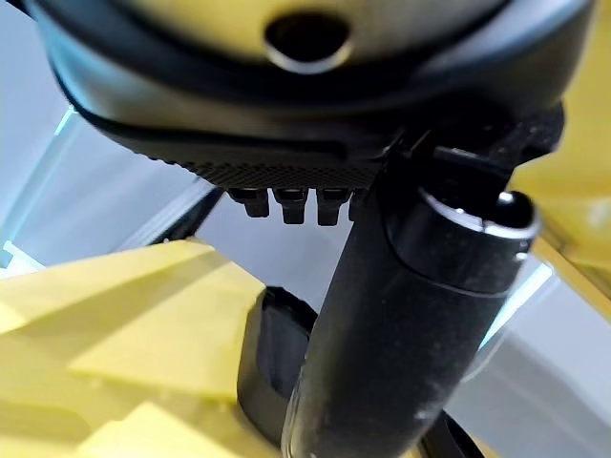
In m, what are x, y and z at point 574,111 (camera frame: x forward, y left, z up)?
(0.185, -0.163, 0.086)

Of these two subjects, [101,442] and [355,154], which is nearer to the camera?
[355,154]

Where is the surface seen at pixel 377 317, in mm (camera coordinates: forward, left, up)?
(64, -13, -16)

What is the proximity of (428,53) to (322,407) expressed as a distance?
0.087 m

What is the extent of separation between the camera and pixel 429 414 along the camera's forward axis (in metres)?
0.074

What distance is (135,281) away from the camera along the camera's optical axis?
263 mm

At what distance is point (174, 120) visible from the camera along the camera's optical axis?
56mm

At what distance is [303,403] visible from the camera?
9.1 centimetres

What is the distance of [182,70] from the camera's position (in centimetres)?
4.8

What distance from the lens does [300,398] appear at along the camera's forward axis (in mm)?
93

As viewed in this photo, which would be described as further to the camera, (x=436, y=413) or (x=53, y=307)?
(x=53, y=307)

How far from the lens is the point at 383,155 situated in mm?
61

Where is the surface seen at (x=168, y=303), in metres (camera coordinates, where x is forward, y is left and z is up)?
(0.267, 0.140, -0.055)

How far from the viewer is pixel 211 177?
0.270 ft

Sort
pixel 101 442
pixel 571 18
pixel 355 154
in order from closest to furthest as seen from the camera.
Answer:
1. pixel 571 18
2. pixel 355 154
3. pixel 101 442

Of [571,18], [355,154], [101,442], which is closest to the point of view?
[571,18]

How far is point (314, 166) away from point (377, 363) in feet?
0.161

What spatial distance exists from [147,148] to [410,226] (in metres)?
0.059

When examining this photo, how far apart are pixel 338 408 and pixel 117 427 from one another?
142 mm

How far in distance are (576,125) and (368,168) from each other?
0.675ft

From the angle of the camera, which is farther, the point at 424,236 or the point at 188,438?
the point at 188,438

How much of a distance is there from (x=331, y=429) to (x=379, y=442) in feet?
0.044

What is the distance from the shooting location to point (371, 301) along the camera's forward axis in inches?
2.50
